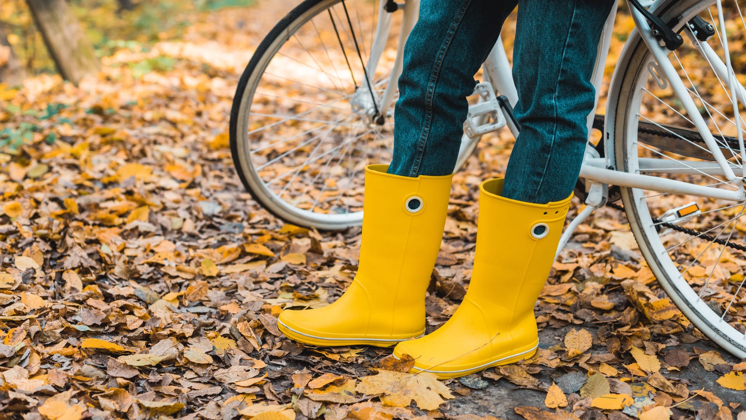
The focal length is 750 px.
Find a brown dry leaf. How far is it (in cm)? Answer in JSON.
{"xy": [406, 389], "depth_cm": 131.0}
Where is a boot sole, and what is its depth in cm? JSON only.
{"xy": [481, 367], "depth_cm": 137.5}
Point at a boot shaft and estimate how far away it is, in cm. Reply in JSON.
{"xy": [515, 249], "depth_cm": 131.7}
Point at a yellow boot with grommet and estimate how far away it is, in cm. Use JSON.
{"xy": [495, 289], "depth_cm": 135.2}
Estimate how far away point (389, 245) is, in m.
1.386
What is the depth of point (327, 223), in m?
1.994
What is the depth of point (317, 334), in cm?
142.5
